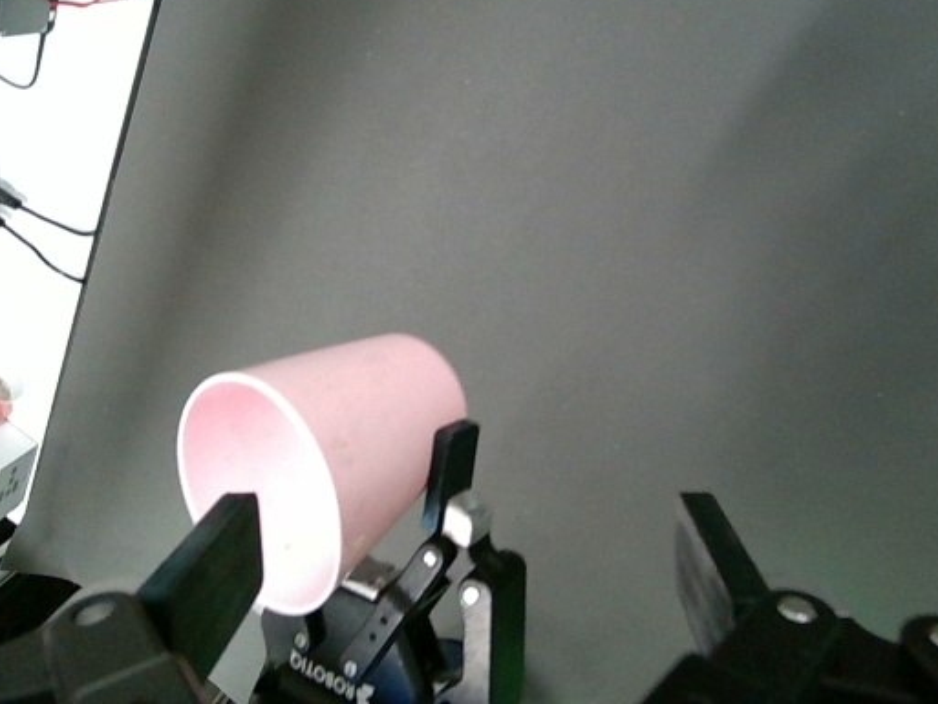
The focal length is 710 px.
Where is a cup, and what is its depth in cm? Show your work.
Position in the image: (324, 430)
Opposite edges: (231, 371), (396, 522)
Size in the image = √((396 − 231)² + (522 − 371)²) = 224 px
Physical size ≈ 8.2 cm
Depth = focal length × physical size ÷ size in the image = 710 × 8.2 ÷ 224 = 26.0 cm
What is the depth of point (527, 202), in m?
0.62
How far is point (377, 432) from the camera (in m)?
0.25
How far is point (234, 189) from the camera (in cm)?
70.8
